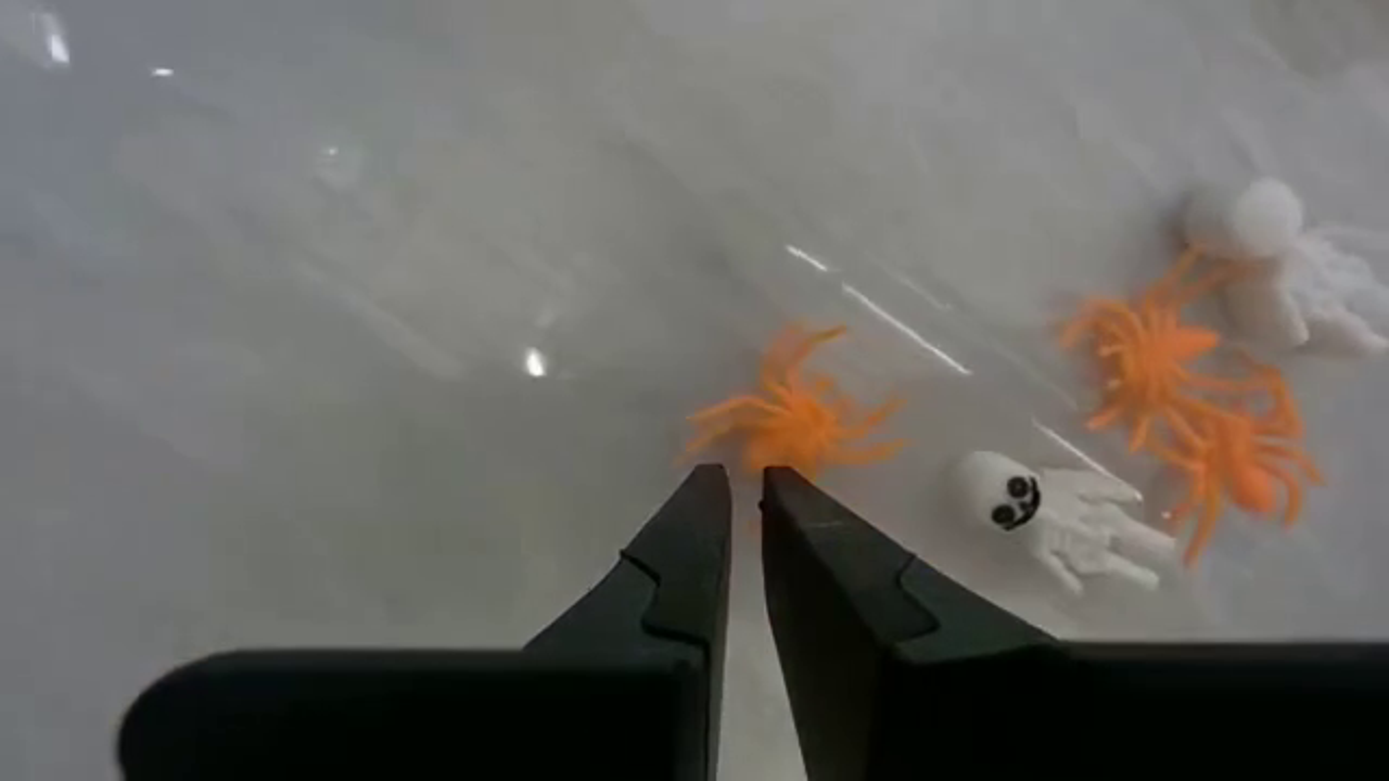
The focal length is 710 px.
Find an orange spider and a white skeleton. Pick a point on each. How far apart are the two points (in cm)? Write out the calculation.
Orange spider: pixel (797, 426), depth ≈ 11.5 cm
White skeleton: pixel (1053, 506), depth ≈ 10.8 cm
Difference in the image plane ≈ 4.0 cm
Depth difference = 11.5 - 10.8 = 0.7 cm
Distance = √(difference in the image plane² + depth difference²) = √(4.0² + 0.7²) = 4.1 cm
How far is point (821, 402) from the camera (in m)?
0.115
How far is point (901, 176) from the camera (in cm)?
11.2
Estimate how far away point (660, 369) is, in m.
0.114
